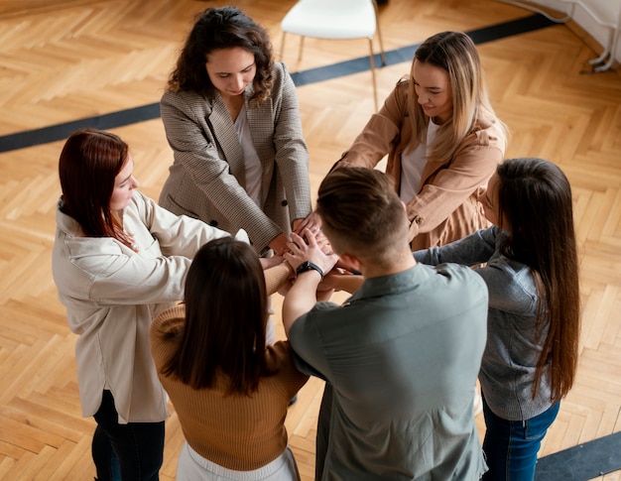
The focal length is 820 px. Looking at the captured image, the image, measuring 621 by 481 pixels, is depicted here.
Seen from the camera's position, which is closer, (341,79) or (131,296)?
(131,296)

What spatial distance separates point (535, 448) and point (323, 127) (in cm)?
271

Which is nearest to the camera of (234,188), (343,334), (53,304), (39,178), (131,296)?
(343,334)

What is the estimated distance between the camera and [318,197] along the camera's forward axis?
1.75 meters

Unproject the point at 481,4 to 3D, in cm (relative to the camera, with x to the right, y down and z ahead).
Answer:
(117, -162, 563)

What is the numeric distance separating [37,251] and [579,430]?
2528 mm

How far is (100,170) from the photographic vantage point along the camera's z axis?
1956 millimetres

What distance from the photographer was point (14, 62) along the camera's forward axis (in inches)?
204

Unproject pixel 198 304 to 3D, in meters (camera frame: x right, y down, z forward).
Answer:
(-0.22, 0.13, 1.63)

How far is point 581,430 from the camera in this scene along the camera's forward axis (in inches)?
120

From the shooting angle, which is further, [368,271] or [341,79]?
[341,79]

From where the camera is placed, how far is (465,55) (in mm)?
2330

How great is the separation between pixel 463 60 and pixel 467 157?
0.27 meters

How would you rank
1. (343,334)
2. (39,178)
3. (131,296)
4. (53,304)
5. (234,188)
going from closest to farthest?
(343,334) < (131,296) < (234,188) < (53,304) < (39,178)

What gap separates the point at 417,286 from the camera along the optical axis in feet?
5.31

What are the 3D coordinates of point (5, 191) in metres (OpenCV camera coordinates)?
(-1.57, -0.25, 4.23)

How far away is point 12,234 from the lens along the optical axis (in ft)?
13.0

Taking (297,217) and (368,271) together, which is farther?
(297,217)

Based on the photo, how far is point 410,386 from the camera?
64.0 inches

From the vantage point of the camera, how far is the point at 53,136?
15.1 ft

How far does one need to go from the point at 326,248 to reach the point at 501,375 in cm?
62

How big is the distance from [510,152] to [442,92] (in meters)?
2.11

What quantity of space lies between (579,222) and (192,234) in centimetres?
230
